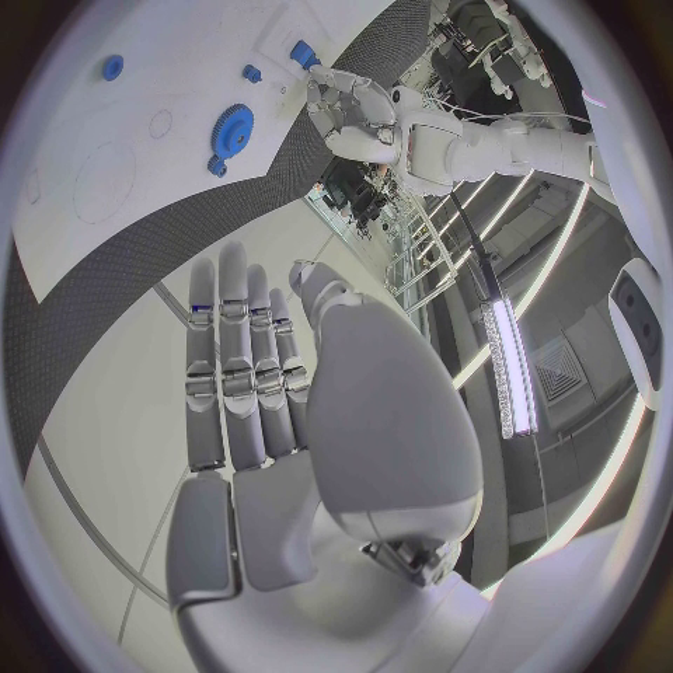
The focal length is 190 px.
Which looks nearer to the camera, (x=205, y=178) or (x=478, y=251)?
(x=205, y=178)

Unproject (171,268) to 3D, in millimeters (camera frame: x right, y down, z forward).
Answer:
(-271, -92, 245)

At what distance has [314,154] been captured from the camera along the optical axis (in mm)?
446

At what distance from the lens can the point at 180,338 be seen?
0.81 metres

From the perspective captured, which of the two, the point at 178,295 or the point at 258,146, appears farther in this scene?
the point at 178,295

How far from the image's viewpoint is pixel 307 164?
46.3 cm

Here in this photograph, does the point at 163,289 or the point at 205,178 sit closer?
the point at 205,178

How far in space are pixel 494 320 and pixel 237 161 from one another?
2.448 ft

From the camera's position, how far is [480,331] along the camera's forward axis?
174.4 cm

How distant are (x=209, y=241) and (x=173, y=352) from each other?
29.88 inches

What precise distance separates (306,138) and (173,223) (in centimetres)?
31.8

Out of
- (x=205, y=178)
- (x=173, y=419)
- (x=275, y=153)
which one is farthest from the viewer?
(x=173, y=419)

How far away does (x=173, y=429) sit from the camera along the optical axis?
0.70 m

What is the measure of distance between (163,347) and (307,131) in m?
0.98

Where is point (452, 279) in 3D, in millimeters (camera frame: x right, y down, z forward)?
(836, -311, 1117)

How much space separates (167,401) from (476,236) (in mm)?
1465

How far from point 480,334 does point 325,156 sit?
214.2 cm

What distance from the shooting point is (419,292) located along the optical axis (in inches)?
96.55

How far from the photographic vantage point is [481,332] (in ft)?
5.65

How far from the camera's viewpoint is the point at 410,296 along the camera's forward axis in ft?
7.81

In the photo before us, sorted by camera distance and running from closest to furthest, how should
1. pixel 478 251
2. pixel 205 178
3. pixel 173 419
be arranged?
1. pixel 205 178
2. pixel 478 251
3. pixel 173 419

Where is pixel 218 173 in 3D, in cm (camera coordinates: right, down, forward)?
(-14.5, -16.8, 18.2)

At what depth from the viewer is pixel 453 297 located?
220.7 cm
